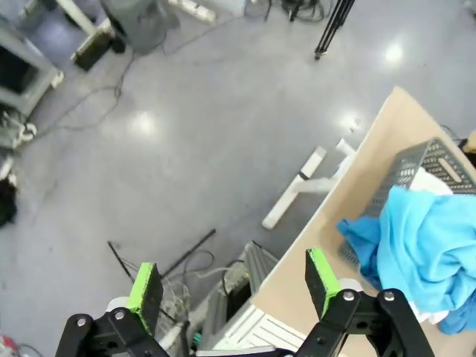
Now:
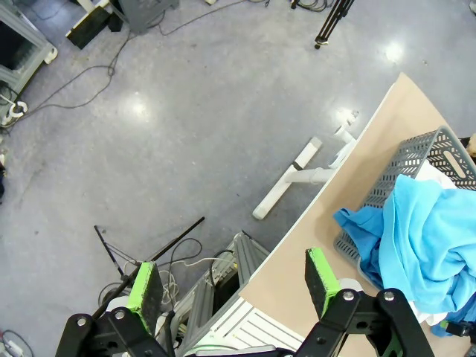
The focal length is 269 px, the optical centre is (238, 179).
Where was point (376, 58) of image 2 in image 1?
[375, 65]
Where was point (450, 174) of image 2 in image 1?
[446, 179]
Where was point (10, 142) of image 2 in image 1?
[21, 164]
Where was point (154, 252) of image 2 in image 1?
[167, 265]
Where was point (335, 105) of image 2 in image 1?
[338, 114]
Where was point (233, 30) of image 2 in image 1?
[234, 45]
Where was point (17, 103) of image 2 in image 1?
[27, 126]
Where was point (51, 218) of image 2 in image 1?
[65, 235]
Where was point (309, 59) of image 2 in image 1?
[310, 71]
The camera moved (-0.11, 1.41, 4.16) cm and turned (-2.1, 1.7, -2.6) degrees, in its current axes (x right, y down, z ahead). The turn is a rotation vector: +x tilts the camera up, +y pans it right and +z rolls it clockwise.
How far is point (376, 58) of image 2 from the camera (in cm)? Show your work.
Match in image 1: (375, 65)
Lens distortion: too large to triangulate
Depth ≈ 139.8 cm
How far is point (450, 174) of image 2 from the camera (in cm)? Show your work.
Match in image 1: (446, 179)
Lens distortion: too large to triangulate
Depth ≈ 44.7 cm
